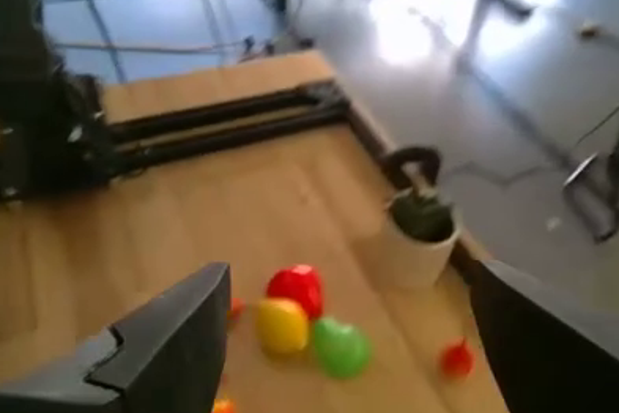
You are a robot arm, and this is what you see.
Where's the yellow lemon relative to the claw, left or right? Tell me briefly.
Going by the photo, left.
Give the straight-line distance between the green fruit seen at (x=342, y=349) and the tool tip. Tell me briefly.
Close to 37.0 centimetres.
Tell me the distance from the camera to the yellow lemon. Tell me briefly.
About 45.4 centimetres.
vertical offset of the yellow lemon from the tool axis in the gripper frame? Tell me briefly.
Nudge it 21.5 centimetres down.
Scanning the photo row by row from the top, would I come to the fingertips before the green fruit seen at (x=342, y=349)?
Yes.
